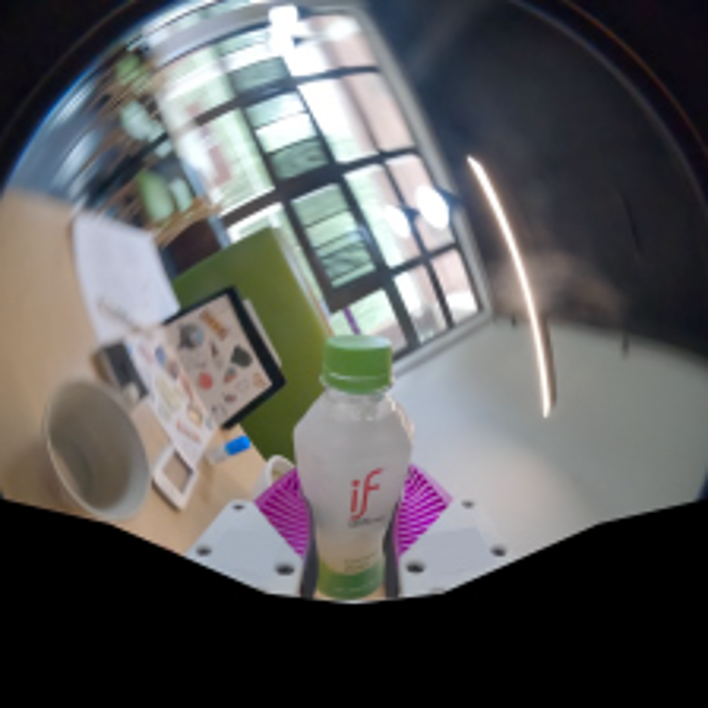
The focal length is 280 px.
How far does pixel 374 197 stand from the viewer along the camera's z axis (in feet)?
9.008

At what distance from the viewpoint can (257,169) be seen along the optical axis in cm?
234.5

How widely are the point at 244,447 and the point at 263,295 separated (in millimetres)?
770

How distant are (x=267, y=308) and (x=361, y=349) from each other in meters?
1.024

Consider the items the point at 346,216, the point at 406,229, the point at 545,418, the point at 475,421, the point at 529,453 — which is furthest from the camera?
the point at 346,216

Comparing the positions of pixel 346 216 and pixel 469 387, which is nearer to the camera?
pixel 469 387

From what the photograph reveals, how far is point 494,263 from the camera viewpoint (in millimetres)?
2716

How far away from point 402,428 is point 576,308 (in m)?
2.695

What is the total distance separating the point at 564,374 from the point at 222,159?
3807 mm

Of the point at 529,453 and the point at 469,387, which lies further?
the point at 469,387

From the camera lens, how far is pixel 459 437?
1.719m

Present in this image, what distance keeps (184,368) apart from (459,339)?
3.139 metres

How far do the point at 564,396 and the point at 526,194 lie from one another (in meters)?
1.762

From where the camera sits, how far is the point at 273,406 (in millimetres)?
1122

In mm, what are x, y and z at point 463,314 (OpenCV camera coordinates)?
(1419, -502, 3403)

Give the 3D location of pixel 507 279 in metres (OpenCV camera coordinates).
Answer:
(1.686, -0.807, 2.645)

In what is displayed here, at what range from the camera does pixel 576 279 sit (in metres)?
1.744

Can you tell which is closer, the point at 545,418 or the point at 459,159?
the point at 545,418

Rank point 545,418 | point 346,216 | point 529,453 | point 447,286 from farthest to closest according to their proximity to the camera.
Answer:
point 447,286
point 346,216
point 545,418
point 529,453

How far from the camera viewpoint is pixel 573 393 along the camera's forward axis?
1.395m

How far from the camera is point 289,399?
3.718ft

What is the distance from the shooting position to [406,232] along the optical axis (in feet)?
7.261

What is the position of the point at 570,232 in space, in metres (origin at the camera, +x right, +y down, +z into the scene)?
(1.792, -1.000, 1.573)
